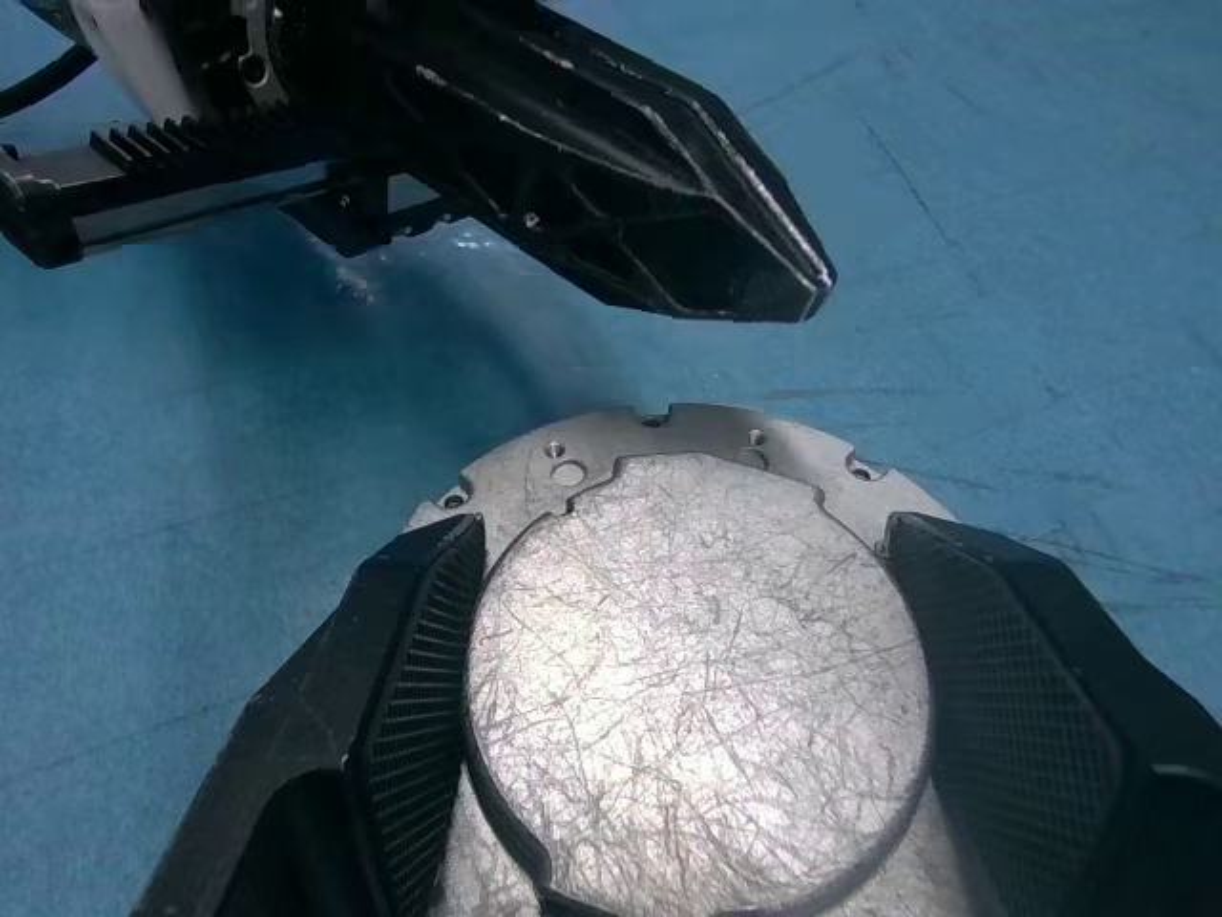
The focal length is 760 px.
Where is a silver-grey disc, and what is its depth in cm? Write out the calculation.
Pixel: (697, 686)
Edge pixels: (470, 685), (927, 685)
Size in pixels = 927 − 470 = 457 px
True size ≈ 5.2 cm
Distance from the camera = focal length × true size / size in pixels = 760 × 5.2 / 457 = 8.6 cm
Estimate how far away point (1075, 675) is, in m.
0.065
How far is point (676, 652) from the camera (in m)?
0.088
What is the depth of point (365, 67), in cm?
10.6
